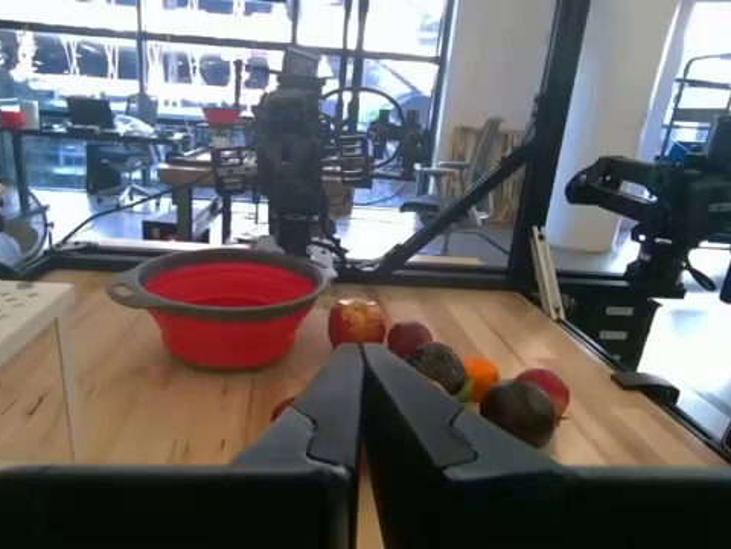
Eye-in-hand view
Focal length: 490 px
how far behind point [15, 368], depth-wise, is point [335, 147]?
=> 14 centimeters.
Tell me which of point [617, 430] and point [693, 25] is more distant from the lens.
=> Point [693, 25].
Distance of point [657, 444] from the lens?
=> 45 centimeters.
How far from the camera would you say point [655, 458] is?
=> 43 centimeters.
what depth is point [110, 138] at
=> 339 centimeters.
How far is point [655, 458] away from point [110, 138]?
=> 379 centimeters.
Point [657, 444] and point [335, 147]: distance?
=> 43 centimeters.
